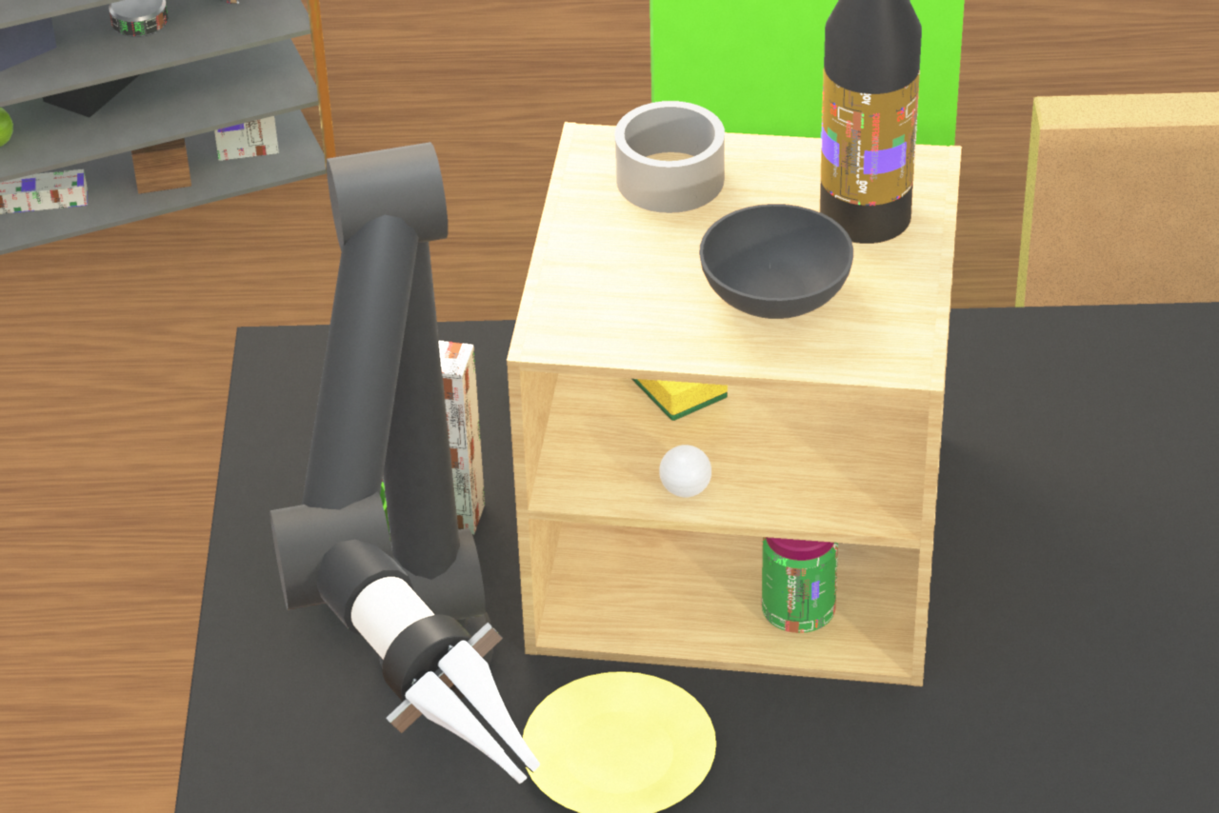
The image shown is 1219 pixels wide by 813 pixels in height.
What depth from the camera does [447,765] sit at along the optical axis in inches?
95.66

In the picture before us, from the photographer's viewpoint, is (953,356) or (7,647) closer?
(953,356)

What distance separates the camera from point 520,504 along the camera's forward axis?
2403mm

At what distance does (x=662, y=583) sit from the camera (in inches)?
101.12

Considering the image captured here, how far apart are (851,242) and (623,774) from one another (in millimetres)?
477

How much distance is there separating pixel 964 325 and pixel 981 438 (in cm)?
16.2

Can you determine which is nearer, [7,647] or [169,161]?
[7,647]

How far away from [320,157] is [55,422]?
68.7 cm

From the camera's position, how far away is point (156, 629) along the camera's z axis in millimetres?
3856

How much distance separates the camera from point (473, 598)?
243.6 centimetres

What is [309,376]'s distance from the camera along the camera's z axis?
2.80 meters

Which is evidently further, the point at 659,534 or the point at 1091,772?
the point at 659,534

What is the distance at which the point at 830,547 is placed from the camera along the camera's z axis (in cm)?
246.5

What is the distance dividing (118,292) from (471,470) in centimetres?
190.3

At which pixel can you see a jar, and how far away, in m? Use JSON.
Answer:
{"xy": [799, 583], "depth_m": 2.471}

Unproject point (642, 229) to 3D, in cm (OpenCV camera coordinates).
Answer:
(2.7, -14.6, 241.8)

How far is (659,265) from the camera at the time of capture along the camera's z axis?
7.820 feet

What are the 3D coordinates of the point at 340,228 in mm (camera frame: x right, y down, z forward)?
(-204, -135, 2228)

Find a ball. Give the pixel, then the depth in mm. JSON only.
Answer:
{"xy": [685, 470], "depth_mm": 2385}
